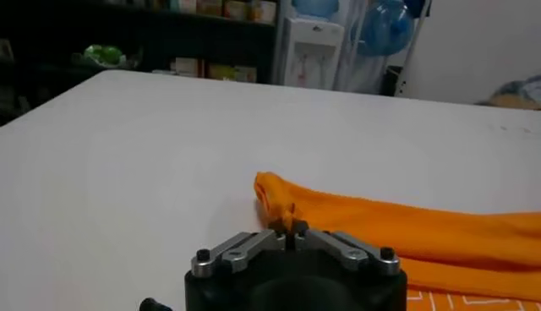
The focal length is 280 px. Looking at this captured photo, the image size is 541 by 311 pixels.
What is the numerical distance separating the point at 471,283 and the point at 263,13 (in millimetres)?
1602

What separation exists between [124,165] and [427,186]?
0.365m

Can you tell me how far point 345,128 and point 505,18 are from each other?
2.188m

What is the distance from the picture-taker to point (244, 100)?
1.771ft

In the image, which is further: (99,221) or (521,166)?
(521,166)

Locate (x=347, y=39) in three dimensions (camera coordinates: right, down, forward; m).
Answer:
(0.456, -0.725, 1.688)

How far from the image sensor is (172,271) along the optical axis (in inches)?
8.00

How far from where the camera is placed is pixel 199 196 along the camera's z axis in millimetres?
281

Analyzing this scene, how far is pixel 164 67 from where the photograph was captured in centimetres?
184.0

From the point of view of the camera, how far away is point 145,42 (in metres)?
1.762

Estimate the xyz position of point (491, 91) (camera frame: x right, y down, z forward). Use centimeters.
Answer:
(168.4, -51.2, 211.7)

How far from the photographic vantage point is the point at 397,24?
4.678 feet

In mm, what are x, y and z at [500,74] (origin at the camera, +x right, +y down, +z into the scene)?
(1705, -623, 2056)

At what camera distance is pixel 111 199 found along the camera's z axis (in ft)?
0.861

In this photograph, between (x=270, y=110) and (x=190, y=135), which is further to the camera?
(x=270, y=110)

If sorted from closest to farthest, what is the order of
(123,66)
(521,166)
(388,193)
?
1. (388,193)
2. (521,166)
3. (123,66)

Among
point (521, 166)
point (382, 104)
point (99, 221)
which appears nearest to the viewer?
point (99, 221)

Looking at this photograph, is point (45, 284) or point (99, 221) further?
point (99, 221)

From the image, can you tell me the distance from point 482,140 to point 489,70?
6.727 ft

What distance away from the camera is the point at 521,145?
508 mm

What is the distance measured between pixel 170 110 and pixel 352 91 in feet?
5.944

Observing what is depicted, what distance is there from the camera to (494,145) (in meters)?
0.492

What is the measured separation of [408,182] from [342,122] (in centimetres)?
18.1
